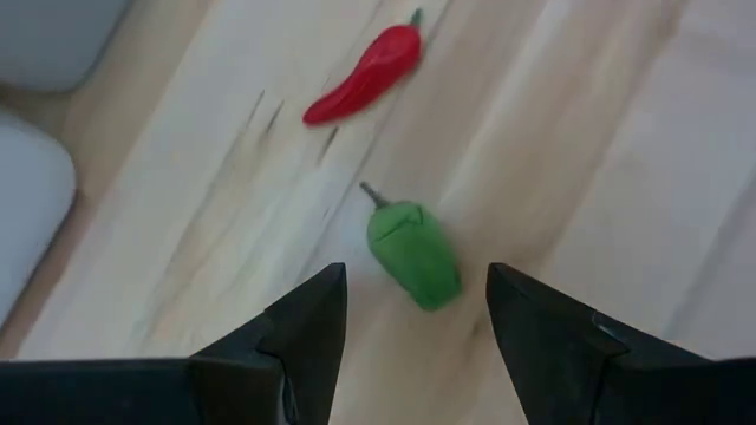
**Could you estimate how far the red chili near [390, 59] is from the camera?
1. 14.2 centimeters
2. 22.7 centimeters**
1.

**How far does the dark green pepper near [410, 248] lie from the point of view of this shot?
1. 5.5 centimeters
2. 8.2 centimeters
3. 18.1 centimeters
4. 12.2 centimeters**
4.

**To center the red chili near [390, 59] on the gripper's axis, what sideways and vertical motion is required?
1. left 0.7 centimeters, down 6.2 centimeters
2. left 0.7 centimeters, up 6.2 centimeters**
2.

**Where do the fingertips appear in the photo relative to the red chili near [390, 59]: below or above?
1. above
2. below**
2.

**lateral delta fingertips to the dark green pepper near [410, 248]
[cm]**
Left 0.1 centimeters

